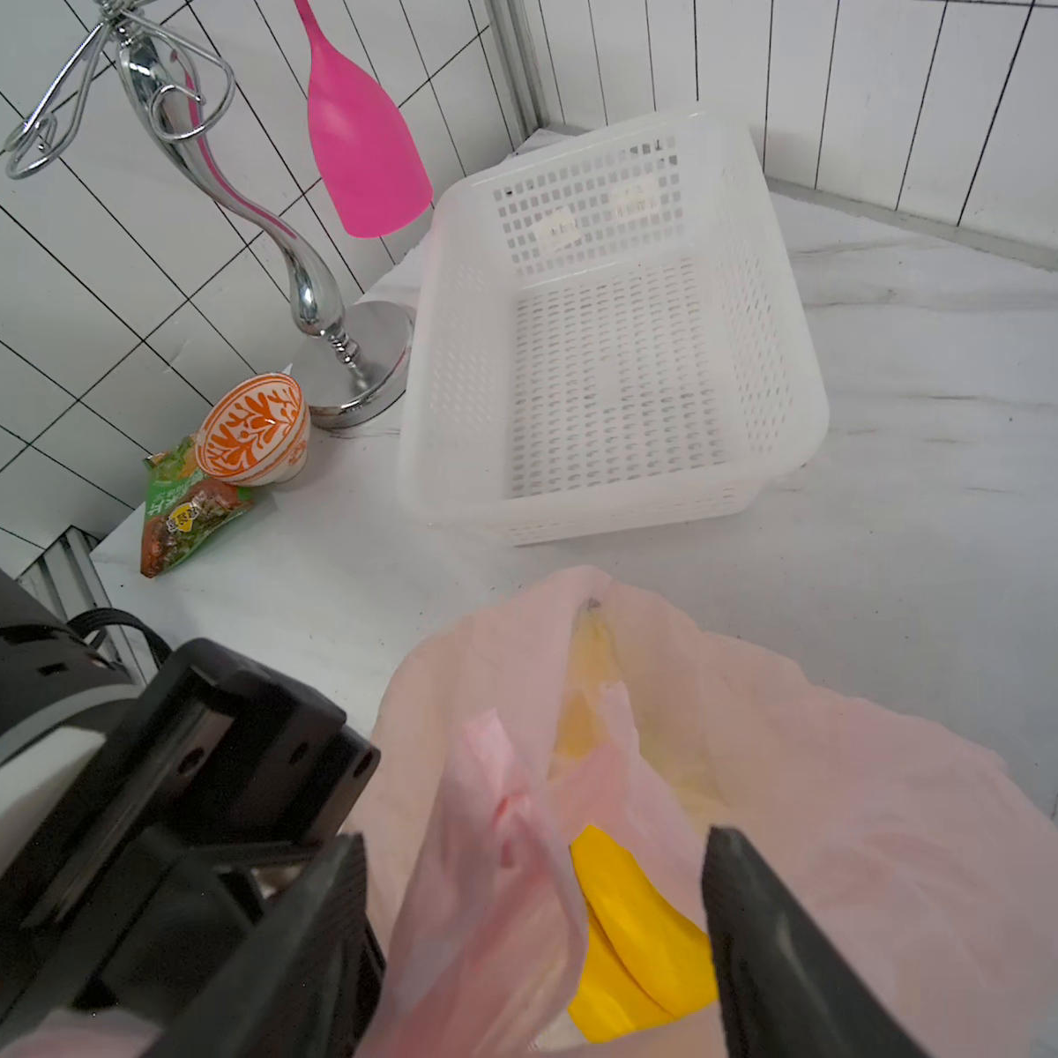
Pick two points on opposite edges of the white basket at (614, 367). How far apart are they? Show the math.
Real span ≈ 26.8 cm
Opposite edges: (406, 390), (795, 286)
Span in pixels = √((795 - 406)² + (390 - 286)²) = 403 px
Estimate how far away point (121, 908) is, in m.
0.107
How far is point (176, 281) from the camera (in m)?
0.585
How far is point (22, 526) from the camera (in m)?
0.580
